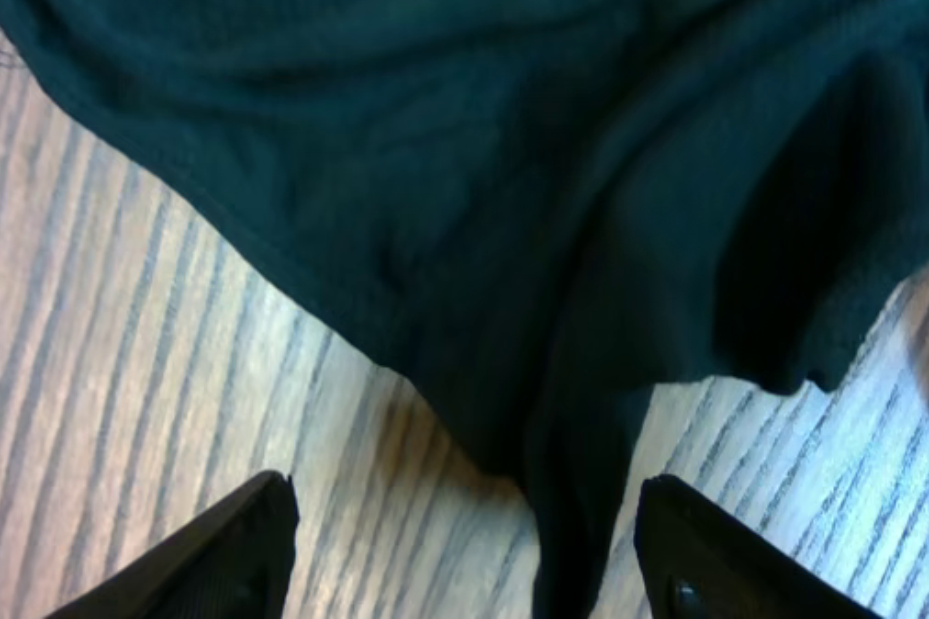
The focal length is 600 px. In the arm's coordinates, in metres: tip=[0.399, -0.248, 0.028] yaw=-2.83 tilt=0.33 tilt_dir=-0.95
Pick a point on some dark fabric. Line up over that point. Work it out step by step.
Dark fabric: pixel (593, 175)
Where the gripper would land: (481, 431)
Gap right in the image ≈ 0.022 m
Gap up in the image ≈ 0.054 m
Image right, in the arm's axes = (cos(yaw), sin(yaw)) = (cos(-2.83), sin(-2.83)) = (-0.952, -0.307)
Image up, in the arm's axes = (-sin(yaw), cos(yaw)) = (0.307, -0.952)
Move = gap right * image right + gap up * image up = 0.022 * (-0.952, -0.307) + 0.054 * (0.307, -0.952) = (-0.004, -0.058) m
Goal = tip + move = (0.399, -0.248) + (-0.004, -0.058) = (0.395, -0.306) m
Distance to move = sqrt((-0.004)^2 + (-0.058)^2) = 0.058 m
Lined up before moving (within 0.02 m)? 0.058 >= 0.02, so no
